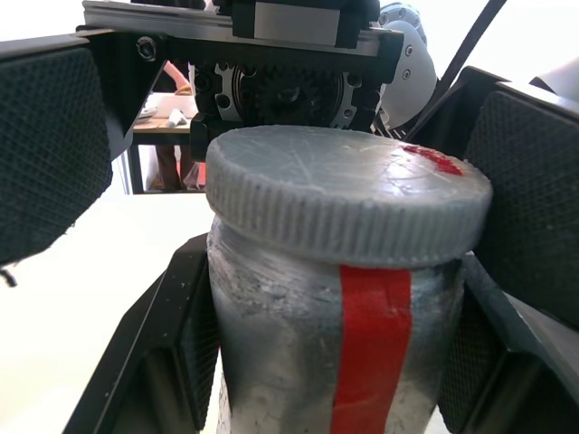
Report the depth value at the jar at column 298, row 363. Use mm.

60 mm.

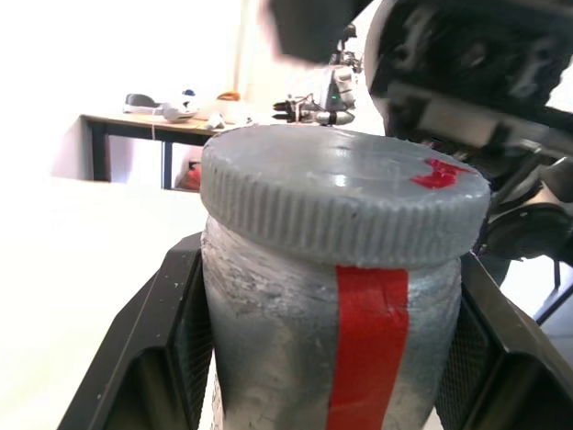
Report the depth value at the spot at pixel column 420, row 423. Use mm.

69 mm.

